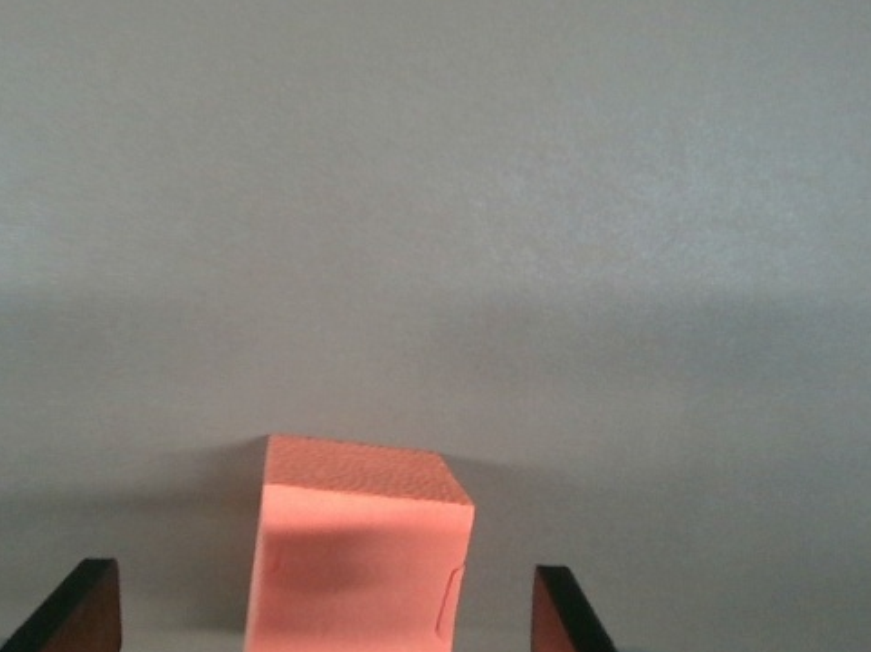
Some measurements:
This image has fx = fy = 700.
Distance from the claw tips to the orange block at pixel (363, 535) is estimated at 2.6 centimetres.
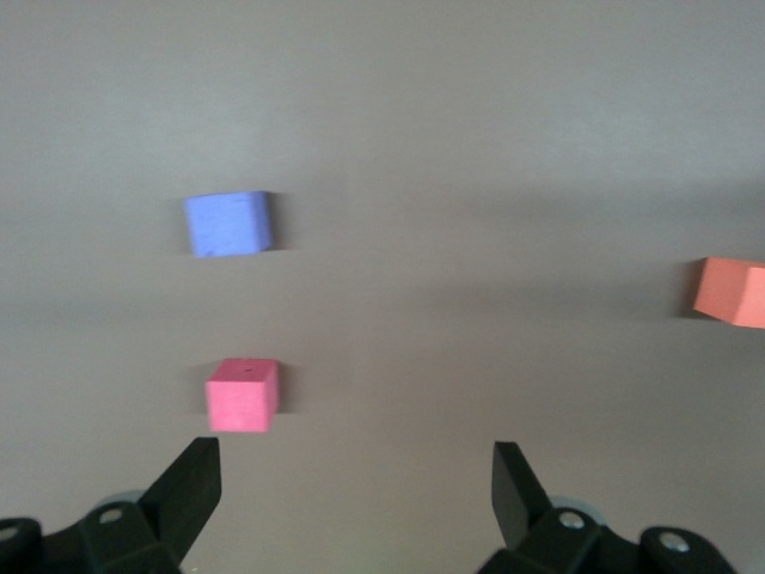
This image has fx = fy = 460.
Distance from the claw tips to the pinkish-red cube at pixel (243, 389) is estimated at 35.3 centimetres.
